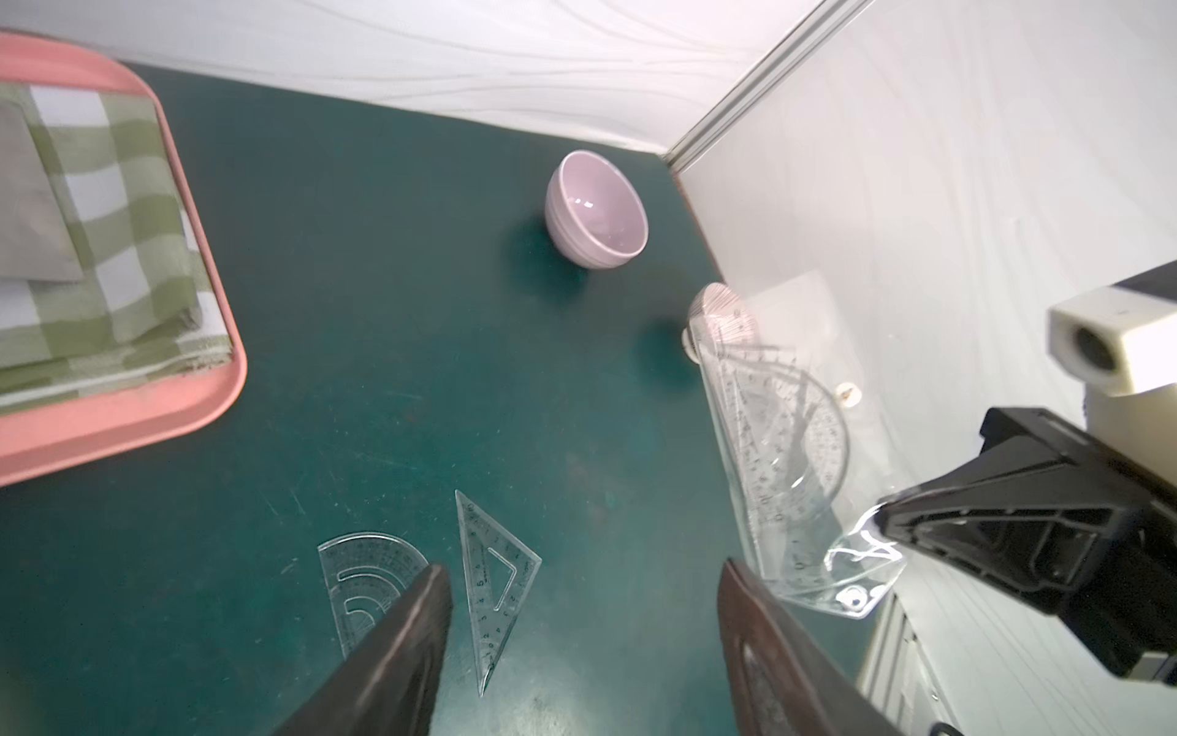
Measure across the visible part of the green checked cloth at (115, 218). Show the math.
Real size ≈ 16.1 cm
Edge pixels: (115, 94), (115, 389)
Size in pixels = 389 - 94 = 295 px
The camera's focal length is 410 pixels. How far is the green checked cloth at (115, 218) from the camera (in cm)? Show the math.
Depth = focal length × real size / size in pixels = 410 × 16.1 / 295 = 22.4 cm
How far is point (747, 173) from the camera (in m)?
0.643
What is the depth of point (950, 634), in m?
0.595
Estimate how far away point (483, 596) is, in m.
0.279
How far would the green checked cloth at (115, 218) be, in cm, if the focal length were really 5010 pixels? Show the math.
Depth = focal length × real size / size in pixels = 5010 × 16.1 / 295 = 273.4 cm
